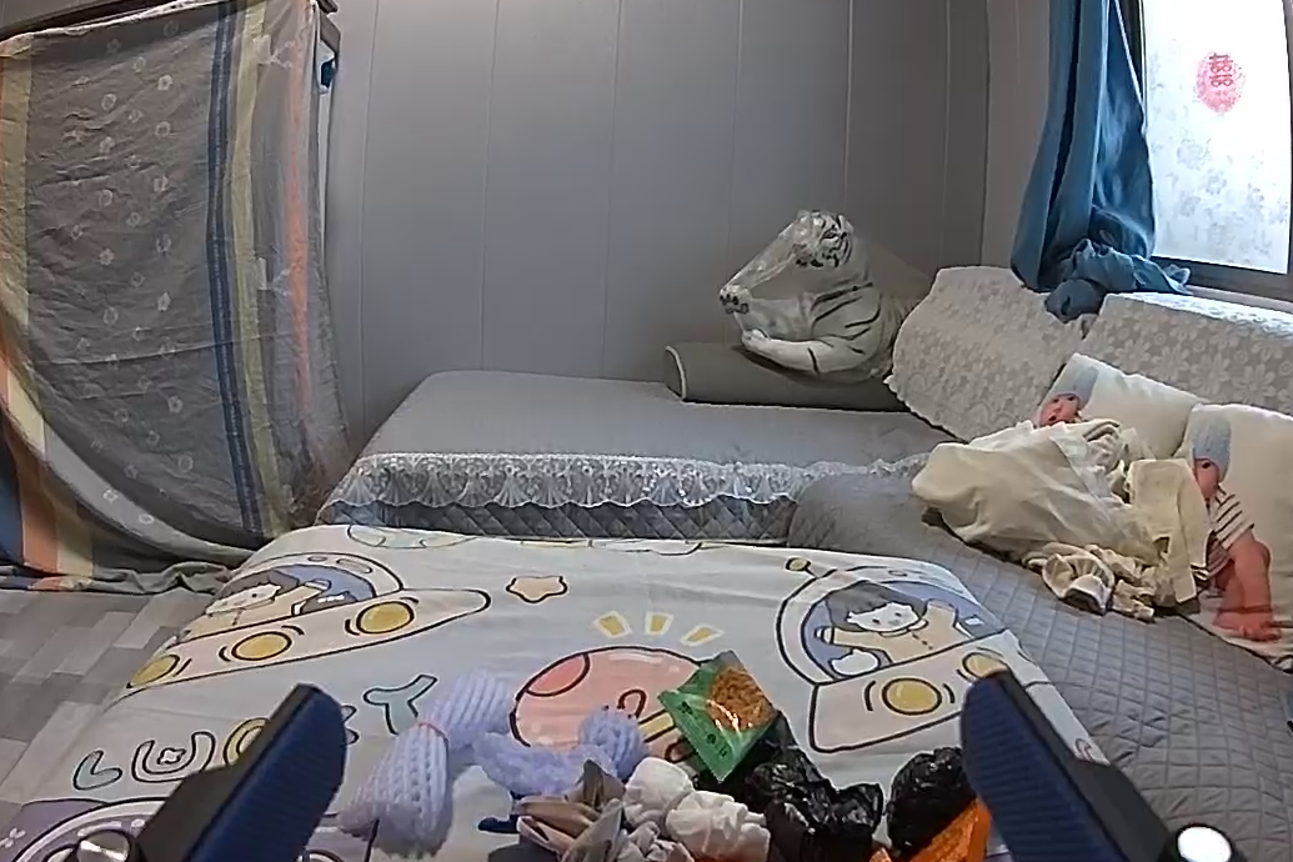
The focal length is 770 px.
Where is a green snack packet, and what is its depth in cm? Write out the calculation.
Pixel: (716, 708)
Endpoints: (687, 739), (760, 687)
Span in pixels = √((760 - 687)² + (739 - 687)²) = 90 px
Actual span ≈ 5.6 cm
Distance = focal length × actual span / span in pixels = 770 × 5.6 / 90 = 47.9 cm
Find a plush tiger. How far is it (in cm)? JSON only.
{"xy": [807, 302], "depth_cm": 232.1}
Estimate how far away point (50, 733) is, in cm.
114.9
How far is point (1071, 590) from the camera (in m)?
1.003
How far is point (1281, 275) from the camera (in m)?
1.398
